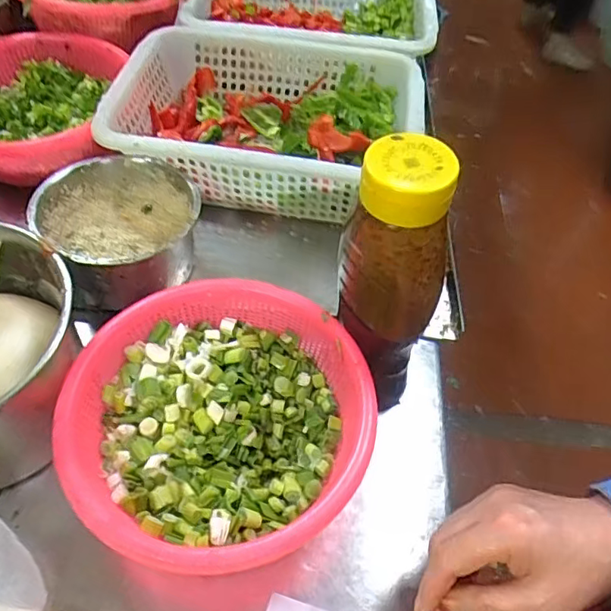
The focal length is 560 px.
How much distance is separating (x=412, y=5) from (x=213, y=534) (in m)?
0.682

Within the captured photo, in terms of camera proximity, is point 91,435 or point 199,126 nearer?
point 91,435

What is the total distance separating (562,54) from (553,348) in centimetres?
125.0

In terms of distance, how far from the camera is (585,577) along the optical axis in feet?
0.960

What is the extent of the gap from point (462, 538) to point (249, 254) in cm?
32.3

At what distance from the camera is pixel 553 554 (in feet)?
0.964

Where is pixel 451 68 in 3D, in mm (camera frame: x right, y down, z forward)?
(672, -1091, 2558)

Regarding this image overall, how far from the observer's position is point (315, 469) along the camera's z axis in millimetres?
398

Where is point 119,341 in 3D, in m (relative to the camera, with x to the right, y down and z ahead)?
(-0.140, 0.027, 0.418)

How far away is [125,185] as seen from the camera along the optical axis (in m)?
0.520

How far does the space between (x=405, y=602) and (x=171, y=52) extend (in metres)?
0.575

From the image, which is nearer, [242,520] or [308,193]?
[242,520]

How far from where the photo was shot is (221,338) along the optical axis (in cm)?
44.9

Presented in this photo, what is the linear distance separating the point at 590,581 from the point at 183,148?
424 millimetres

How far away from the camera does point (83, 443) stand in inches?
14.90

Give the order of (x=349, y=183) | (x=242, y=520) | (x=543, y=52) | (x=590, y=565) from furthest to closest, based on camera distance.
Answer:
(x=543, y=52)
(x=349, y=183)
(x=242, y=520)
(x=590, y=565)

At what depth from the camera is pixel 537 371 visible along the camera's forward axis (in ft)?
6.917

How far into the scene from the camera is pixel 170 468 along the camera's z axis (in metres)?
0.395

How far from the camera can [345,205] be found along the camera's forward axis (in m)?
0.538

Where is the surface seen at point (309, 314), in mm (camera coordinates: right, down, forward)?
(3, 7, 434)

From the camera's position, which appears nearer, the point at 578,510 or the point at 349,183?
the point at 578,510

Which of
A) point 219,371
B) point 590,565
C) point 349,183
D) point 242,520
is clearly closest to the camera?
point 590,565

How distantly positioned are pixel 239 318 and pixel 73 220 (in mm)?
179
